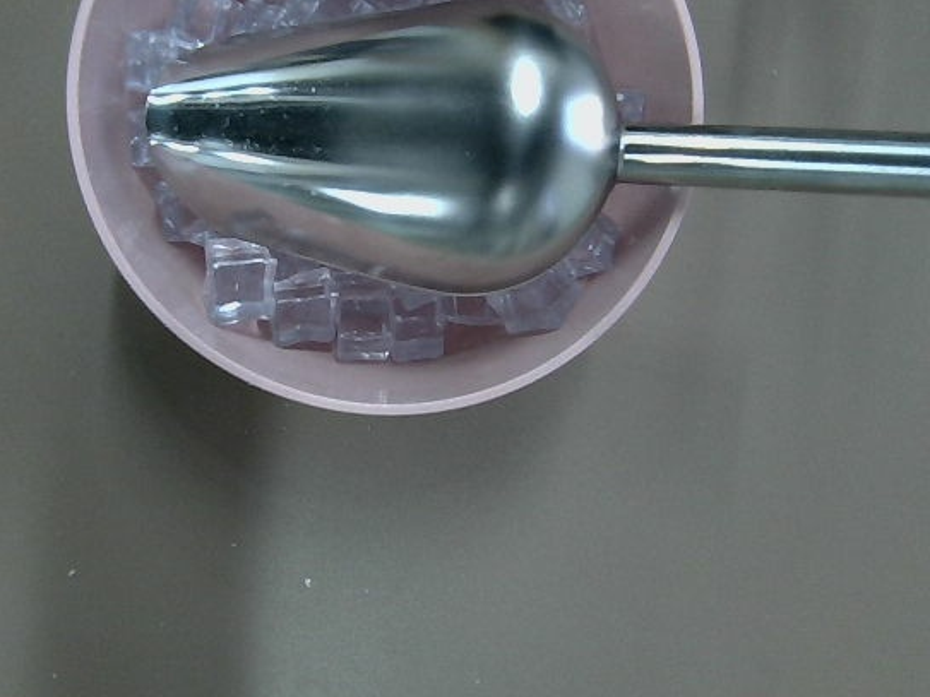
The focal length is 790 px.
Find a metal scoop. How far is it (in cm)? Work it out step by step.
Location: (437, 148)
Edge pixels: (518, 9), (558, 258)
Size in pixels = sqrt((558 - 518)^2 + (258 - 9)^2) = 252 px
Real size: about 7.6 cm
Depth = focal length * real size / size in pixels = 790 * 7.6 / 252 = 23.8 cm
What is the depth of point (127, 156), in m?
0.271
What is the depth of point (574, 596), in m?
0.344
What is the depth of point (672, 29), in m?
0.258
